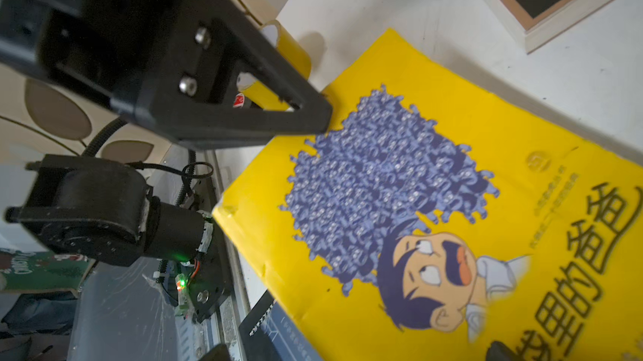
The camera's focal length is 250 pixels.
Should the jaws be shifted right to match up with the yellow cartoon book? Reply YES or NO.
YES.

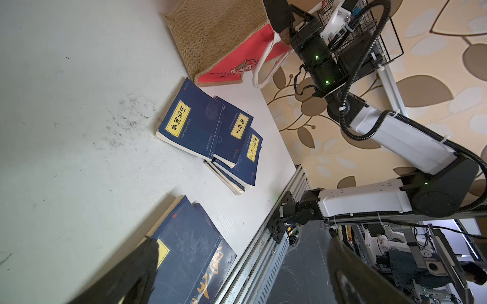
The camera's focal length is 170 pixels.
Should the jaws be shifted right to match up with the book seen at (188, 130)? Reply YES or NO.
NO.

